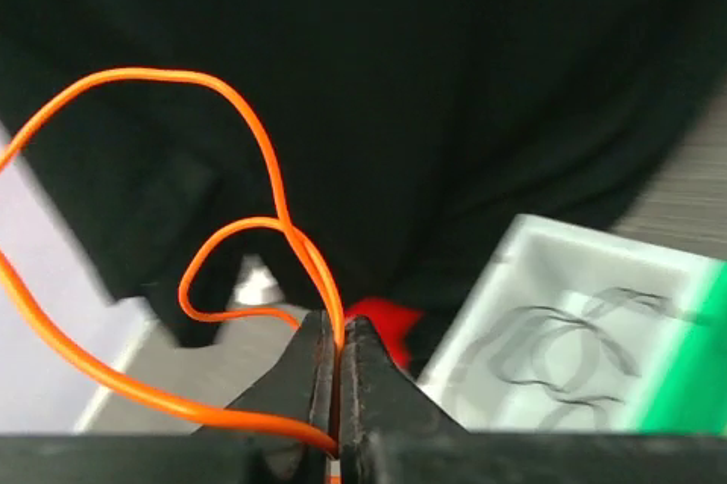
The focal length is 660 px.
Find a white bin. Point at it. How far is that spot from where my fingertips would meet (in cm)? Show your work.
Where the fingertips would meet: pixel (335, 329), depth ≈ 14.9 cm
White bin: pixel (556, 369), depth ≈ 42.5 cm
Forward = object depth - fingertip depth = 42.5 - 14.9 = 27.6 cm
Right of the fingertips ≈ 13.8 cm
Down from the fingertips ≈ 6.0 cm
Total distance = √(forward² + right² + down²) = √(27.6² + 13.8² + 6.0²) = 31.4 cm
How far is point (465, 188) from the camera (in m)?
0.485
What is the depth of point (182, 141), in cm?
29.2
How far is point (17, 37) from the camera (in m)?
0.248
